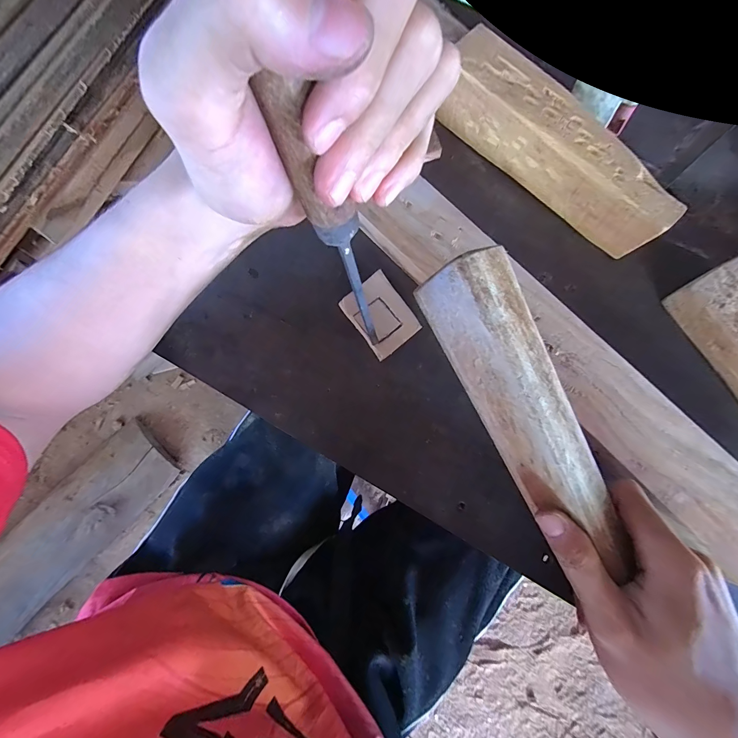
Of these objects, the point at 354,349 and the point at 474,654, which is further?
the point at 474,654

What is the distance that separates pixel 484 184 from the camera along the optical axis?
0.30 m

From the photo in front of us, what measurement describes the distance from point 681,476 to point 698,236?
19.9 cm

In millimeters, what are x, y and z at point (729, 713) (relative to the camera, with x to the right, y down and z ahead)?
(160, 153, 154)

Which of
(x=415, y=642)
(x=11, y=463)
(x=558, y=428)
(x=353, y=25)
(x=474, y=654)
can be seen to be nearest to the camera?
(x=353, y=25)

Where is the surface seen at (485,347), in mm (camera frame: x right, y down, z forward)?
(67, -12, 198)

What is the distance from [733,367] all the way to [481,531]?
0.723ft

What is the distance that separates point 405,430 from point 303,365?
97 mm

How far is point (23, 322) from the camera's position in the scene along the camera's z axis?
198 mm

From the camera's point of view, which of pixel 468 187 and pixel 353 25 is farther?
pixel 468 187

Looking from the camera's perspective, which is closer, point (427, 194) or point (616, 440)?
point (616, 440)

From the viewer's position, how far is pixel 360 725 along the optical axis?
315 mm

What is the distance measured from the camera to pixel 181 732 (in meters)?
0.21

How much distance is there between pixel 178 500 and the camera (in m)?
0.42

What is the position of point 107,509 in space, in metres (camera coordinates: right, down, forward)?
(-0.697, 0.373, 0.921)

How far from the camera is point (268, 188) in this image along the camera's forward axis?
124mm

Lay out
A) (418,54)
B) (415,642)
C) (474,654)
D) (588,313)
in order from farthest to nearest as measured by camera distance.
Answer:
(474,654), (415,642), (588,313), (418,54)

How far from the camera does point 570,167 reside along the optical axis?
25.4 centimetres

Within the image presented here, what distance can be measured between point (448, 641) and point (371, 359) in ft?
1.07

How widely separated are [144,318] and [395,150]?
0.557 ft

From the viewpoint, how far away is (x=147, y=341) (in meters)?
0.23

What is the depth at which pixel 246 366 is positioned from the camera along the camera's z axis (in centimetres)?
28.3

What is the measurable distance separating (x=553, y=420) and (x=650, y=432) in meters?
0.10
